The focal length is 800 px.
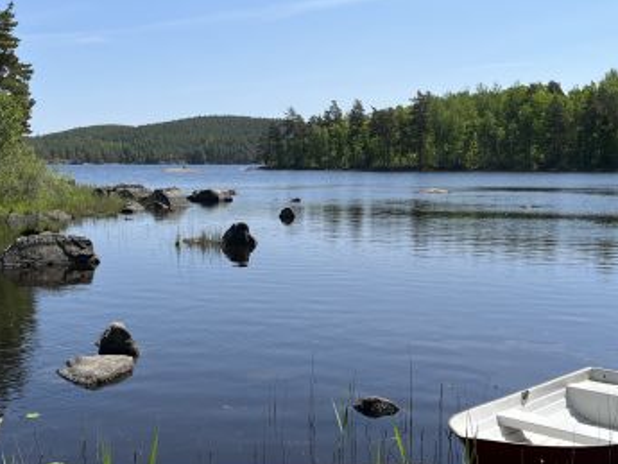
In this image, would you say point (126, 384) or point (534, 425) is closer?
point (534, 425)

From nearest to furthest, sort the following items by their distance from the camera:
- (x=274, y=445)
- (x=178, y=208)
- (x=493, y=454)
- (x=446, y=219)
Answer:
(x=493, y=454)
(x=274, y=445)
(x=446, y=219)
(x=178, y=208)

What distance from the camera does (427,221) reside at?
62.1 m

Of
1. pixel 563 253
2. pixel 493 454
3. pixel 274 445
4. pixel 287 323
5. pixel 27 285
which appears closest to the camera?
pixel 493 454

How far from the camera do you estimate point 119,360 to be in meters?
19.5

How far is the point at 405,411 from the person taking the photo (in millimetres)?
16391

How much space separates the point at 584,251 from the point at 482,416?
3149 centimetres

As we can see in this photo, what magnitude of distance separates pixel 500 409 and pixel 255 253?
2924cm

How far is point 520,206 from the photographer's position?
7550 cm

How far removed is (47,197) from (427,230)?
102 ft

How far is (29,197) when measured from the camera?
6356 centimetres

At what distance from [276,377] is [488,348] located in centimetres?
632

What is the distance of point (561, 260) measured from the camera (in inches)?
1536

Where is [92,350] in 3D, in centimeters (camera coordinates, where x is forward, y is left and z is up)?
(2138, 591, -322)

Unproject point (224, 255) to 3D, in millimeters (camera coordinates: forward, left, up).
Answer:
(41313, 4384, -1221)

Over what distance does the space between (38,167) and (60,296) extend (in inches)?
1527

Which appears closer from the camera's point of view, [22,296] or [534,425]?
[534,425]

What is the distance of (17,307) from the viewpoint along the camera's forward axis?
26857mm

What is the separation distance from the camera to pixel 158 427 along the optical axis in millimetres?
15278

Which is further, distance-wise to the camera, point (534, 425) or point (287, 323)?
point (287, 323)

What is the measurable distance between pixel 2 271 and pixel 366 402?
76.5 feet

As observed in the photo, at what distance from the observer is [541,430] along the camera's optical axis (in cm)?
1323

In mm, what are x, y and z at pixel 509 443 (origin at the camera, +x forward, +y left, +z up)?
(11432, -2825, -2993)
